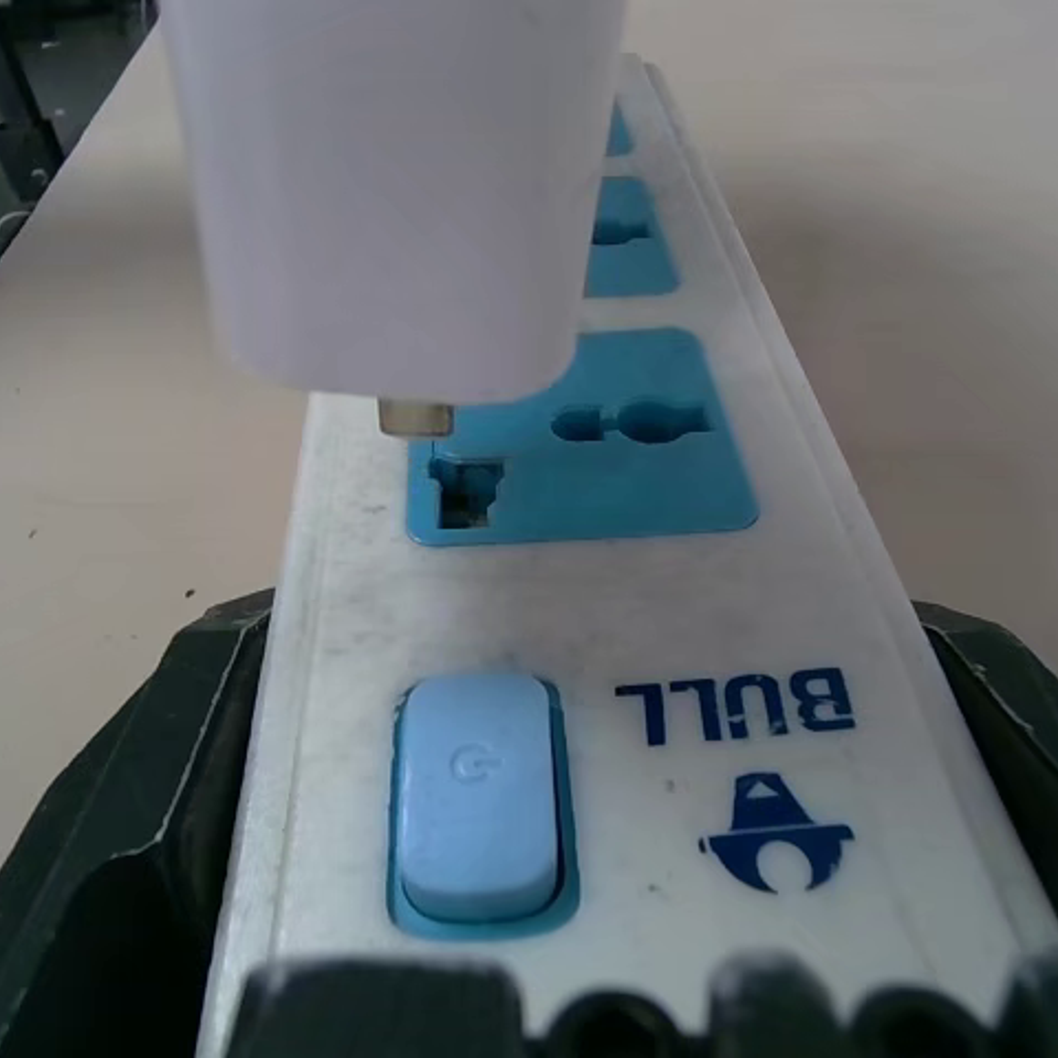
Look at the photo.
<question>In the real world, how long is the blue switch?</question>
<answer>18 millimetres.</answer>
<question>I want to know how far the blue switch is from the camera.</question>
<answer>63 millimetres.</answer>
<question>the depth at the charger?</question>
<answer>55 millimetres.</answer>
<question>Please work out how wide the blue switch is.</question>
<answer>11 millimetres.</answer>
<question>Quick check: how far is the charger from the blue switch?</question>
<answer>42 millimetres.</answer>
